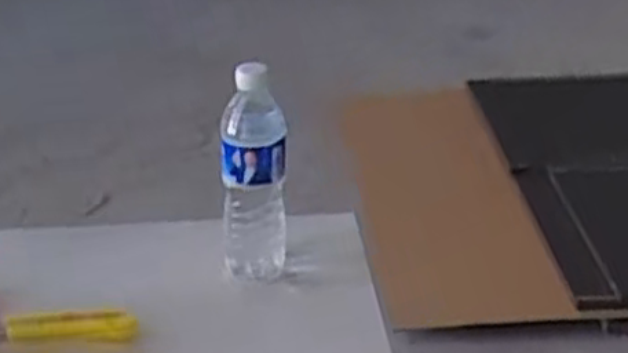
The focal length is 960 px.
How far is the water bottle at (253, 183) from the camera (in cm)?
99.1
